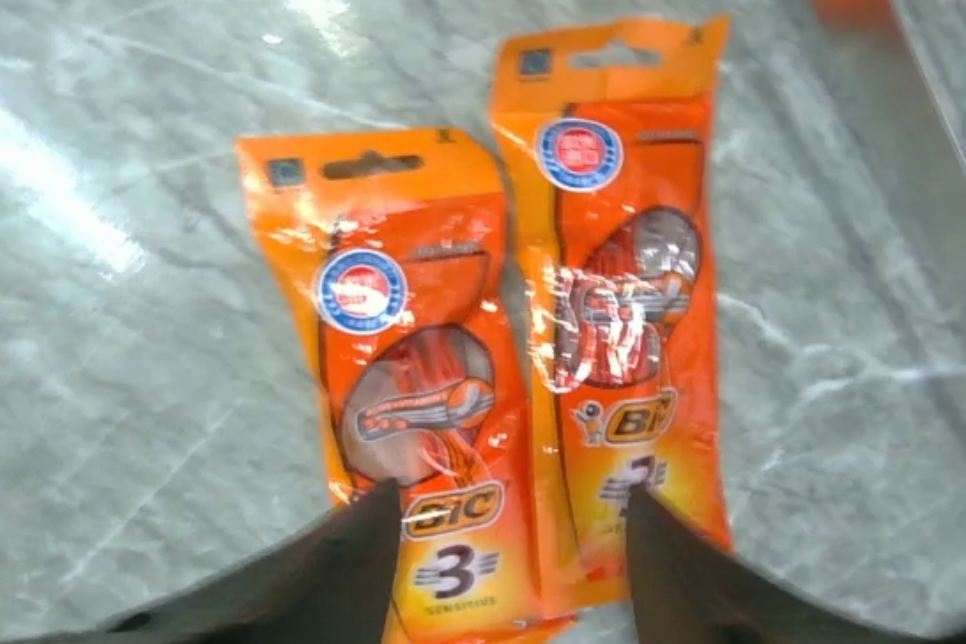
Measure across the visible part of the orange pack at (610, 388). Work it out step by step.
Real span ≈ 18.3 cm
Endpoints: (609, 26), (611, 601)
Span in the image = √((611 - 609)² + (601 - 26)²) = 575 px
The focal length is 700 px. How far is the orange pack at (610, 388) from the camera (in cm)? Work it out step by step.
Depth = focal length · real span / span in the image = 700 · 18.3 / 575 = 22.3 cm
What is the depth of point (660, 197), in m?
0.210
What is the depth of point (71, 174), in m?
0.203
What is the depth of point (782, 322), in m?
0.252
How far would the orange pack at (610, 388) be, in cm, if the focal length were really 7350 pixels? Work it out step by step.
Depth = focal length · real span / span in the image = 7350 · 18.3 / 575 = 233.9 cm
